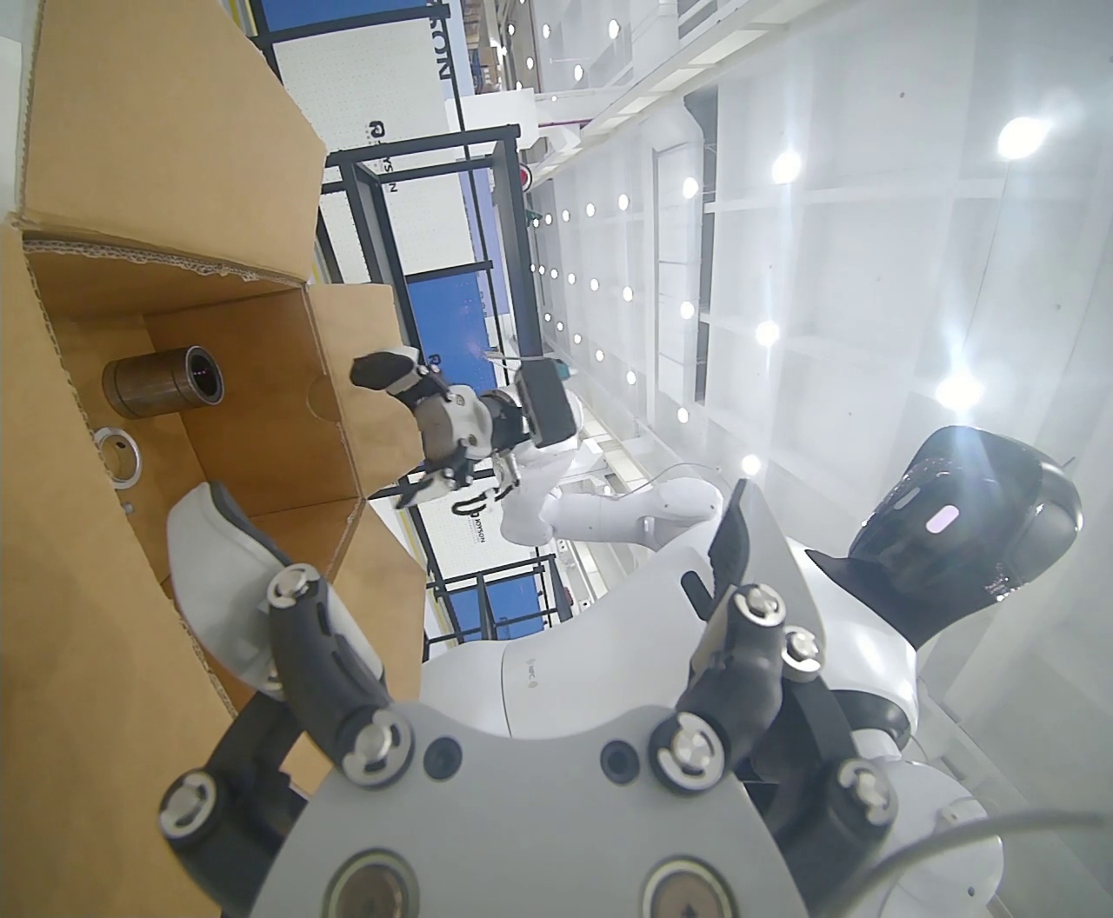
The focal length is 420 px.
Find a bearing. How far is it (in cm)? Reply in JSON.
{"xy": [161, 382], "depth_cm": 32.1}
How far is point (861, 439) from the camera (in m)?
4.319
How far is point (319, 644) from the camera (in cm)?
7.7
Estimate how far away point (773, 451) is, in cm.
533.1
